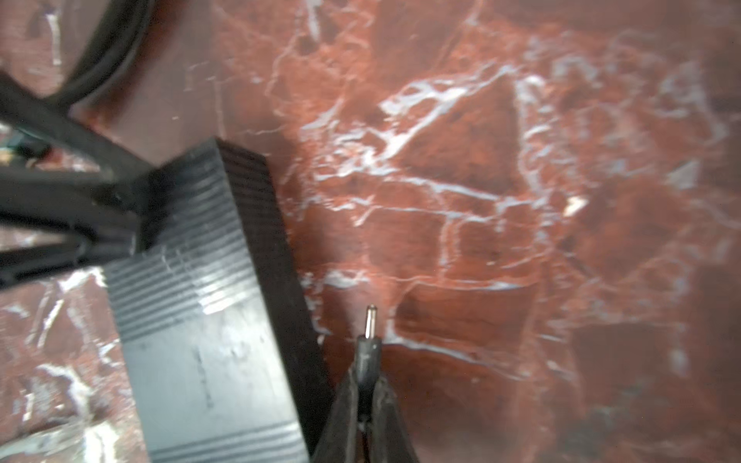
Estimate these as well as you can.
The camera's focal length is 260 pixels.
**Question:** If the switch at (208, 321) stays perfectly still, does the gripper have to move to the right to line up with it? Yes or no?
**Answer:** no

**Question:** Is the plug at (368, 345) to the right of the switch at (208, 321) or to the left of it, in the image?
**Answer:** right

